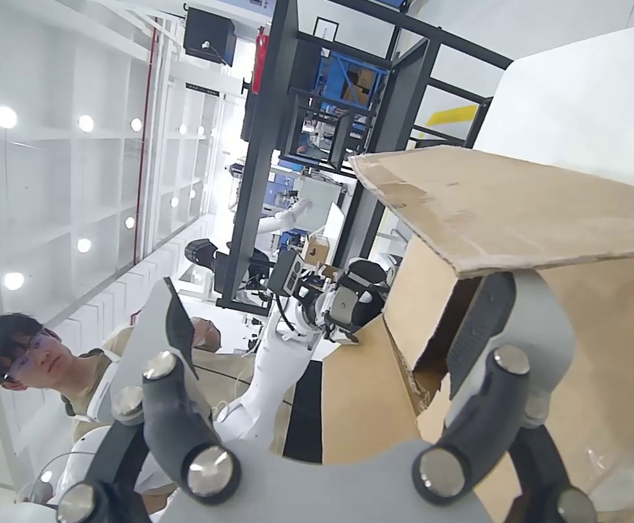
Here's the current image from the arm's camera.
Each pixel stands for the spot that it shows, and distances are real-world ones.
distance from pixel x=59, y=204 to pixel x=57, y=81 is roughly 1.41 m
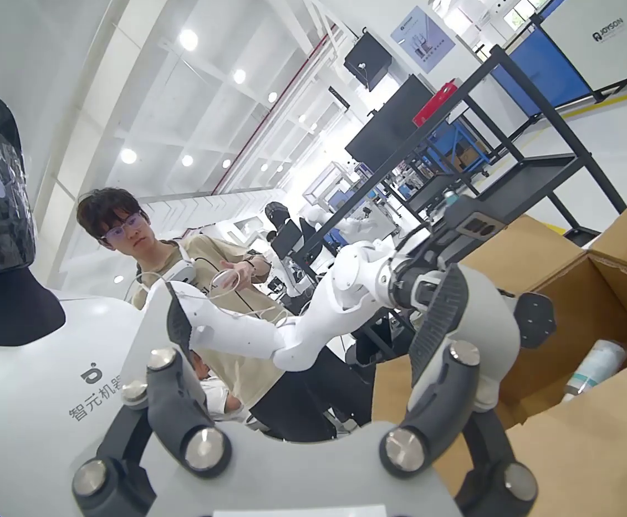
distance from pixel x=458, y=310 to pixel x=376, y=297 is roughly 0.32 m
